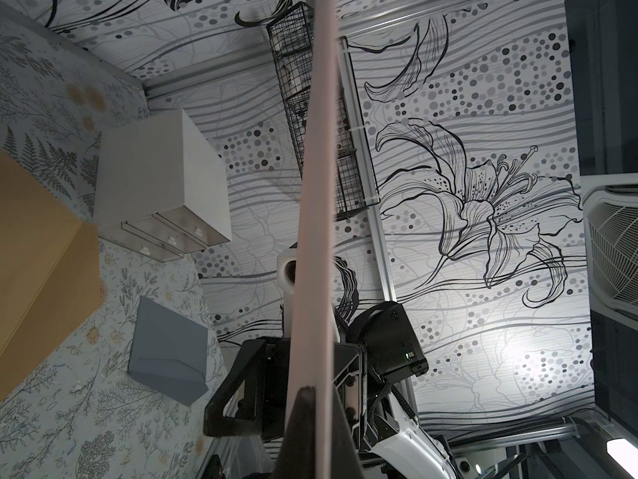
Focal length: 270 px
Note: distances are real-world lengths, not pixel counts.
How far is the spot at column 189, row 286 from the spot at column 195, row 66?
18.3 inches
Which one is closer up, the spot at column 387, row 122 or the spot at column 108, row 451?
the spot at column 108, row 451
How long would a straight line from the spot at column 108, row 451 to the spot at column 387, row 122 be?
29.1 inches
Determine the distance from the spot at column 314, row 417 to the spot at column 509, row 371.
35.2 inches
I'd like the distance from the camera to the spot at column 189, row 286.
23.8 inches
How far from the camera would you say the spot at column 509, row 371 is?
29.4 inches
